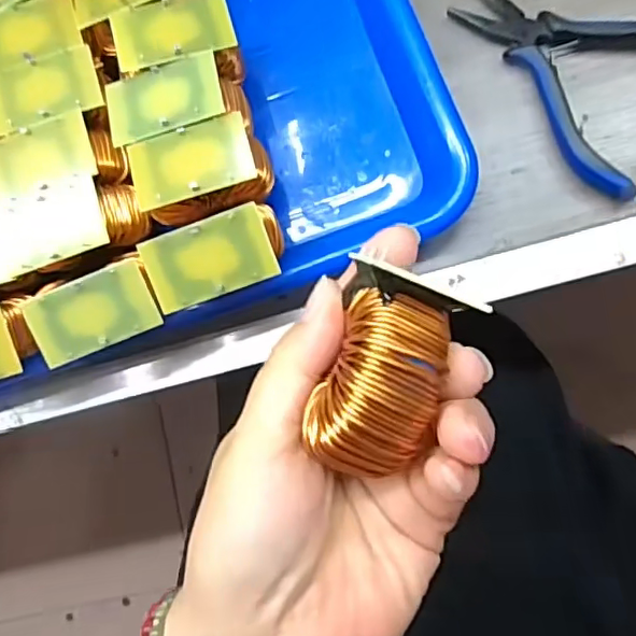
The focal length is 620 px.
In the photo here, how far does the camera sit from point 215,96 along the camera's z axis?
0.789ft

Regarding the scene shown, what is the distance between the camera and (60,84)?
25.0 cm

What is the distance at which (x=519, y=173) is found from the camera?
292 millimetres

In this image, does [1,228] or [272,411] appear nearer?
[272,411]

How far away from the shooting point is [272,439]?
17.4 centimetres

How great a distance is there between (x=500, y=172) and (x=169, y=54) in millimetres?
161

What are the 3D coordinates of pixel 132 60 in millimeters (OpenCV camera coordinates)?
(-78, -109, 244)

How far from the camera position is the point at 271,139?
0.974 ft

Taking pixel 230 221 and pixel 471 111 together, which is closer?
pixel 230 221

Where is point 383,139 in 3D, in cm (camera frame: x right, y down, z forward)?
(3.1, -8.7, 29.4)

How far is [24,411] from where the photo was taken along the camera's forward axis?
0.306 m

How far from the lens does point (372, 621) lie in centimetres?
18.3

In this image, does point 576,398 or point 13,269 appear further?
point 576,398

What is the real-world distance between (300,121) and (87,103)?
0.336ft

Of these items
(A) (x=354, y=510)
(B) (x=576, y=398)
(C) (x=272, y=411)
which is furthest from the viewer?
(B) (x=576, y=398)

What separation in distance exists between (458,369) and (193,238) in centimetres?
11.8

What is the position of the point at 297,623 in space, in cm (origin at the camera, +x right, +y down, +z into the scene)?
(-0.7, 8.0, 17.7)

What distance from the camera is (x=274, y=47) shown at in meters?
0.300

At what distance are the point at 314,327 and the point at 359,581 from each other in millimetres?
72

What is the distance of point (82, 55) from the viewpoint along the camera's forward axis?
253 millimetres

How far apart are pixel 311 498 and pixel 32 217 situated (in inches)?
6.53

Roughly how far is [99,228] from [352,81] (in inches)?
5.66

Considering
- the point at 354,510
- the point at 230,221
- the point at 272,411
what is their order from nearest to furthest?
the point at 272,411 → the point at 354,510 → the point at 230,221
